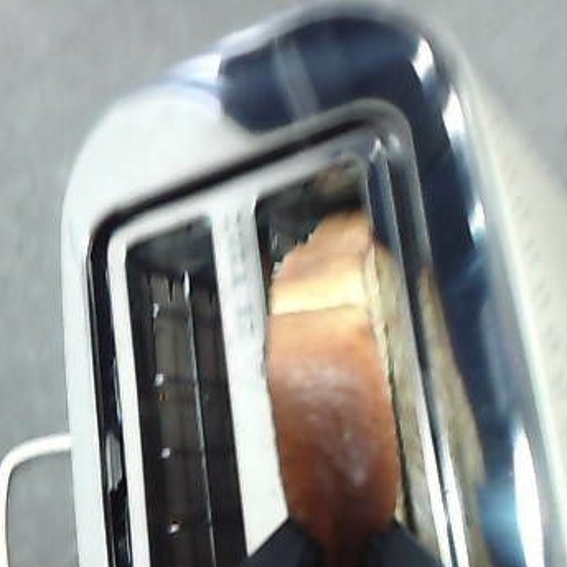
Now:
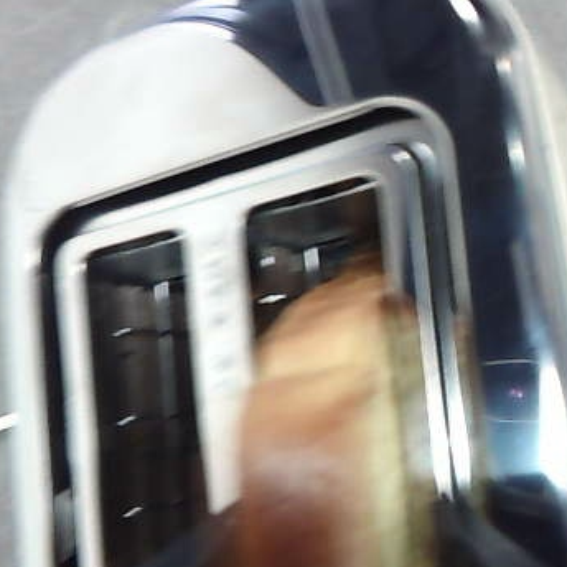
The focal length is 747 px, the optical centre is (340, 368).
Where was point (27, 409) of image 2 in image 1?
[79, 377]
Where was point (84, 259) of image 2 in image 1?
[126, 250]
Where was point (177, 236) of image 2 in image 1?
[199, 223]
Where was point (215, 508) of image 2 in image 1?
[234, 434]
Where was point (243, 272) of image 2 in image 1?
[255, 243]
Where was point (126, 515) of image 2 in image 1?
[158, 459]
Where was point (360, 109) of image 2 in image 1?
[339, 112]
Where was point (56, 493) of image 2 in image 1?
[101, 441]
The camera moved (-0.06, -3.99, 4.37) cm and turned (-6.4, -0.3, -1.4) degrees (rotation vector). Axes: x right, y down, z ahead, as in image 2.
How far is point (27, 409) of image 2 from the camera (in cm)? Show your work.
Match in image 1: (79, 377)
Lens distortion: small
Corrected for the turn = (79, 377) rotated by (6.4, 0.3, 1.4) degrees = (83, 287)
Parallax in y = 287 - 409 = -122 px
Pixels from centre = 287 - 368 = -81 px
Depth = (focal length * move down - pixels from centre * move ahead) / parallax = (747 * (-3.99) - (-81) * 4.37) / (-122) = (-2980.53 - (-353.97)) / (-122) = -2626.56 / (-122) = 21.5 cm
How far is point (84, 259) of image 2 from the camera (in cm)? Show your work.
Match in image 1: (126, 250)
Lens distortion: small
Corrected for the turn = (126, 250) rotated by (6.4, 0.3, 1.4) degrees = (129, 157)
Parallax in y = 157 - 259 = -102 px
Pixels from centre = 157 - 368 = -211 px
Depth = (focal length * move down - pixels from centre * move ahead) / parallax = (747 * (-3.99) - (-211) * 4.37) / (-102) = (-2980.53 - (-922.07)) / (-102) = -2058.46 / (-102) = 20.2 cm
